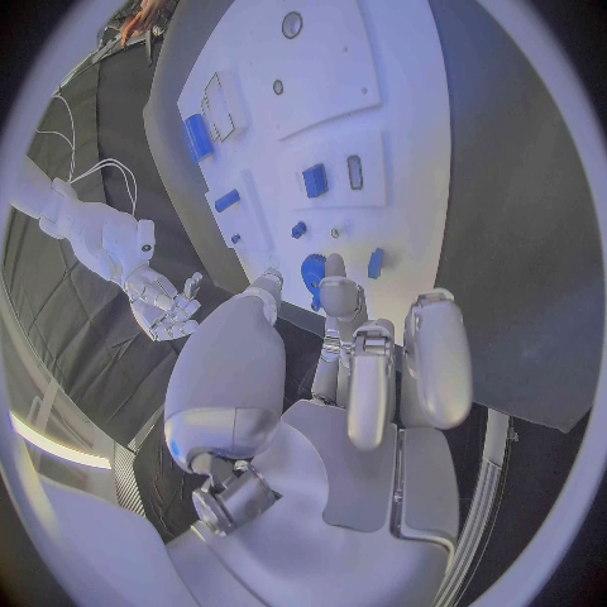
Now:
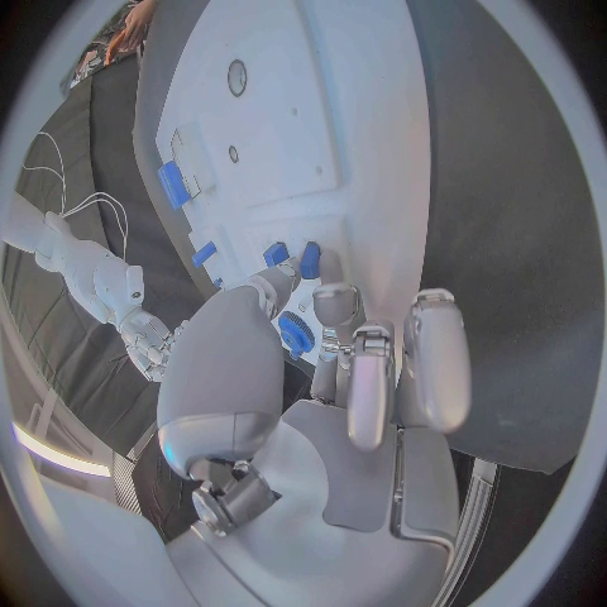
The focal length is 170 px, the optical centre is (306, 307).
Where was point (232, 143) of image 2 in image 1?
[278, 77]
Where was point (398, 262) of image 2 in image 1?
[430, 169]
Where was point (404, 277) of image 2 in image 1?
[435, 183]
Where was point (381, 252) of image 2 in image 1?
[415, 161]
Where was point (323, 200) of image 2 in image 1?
[363, 120]
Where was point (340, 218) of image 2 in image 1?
[380, 132]
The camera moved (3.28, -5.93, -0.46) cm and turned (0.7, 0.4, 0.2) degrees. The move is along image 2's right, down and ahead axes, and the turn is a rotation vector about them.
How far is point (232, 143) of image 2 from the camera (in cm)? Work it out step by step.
Same point in image 1: (278, 77)
Lens distortion: too large to triangulate
Estimated depth ≈ 10.9 cm
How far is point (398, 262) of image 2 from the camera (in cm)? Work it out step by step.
Same point in image 1: (430, 169)
Lens distortion: too large to triangulate
Estimated depth ≈ 9.8 cm
